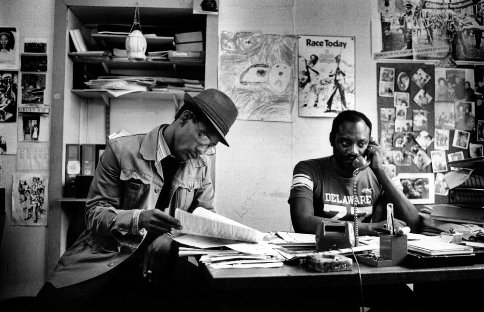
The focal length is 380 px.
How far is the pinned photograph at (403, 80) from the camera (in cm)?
332.6
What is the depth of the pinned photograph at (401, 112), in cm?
331.4
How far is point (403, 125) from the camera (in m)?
3.307
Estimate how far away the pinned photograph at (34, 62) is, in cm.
309.2
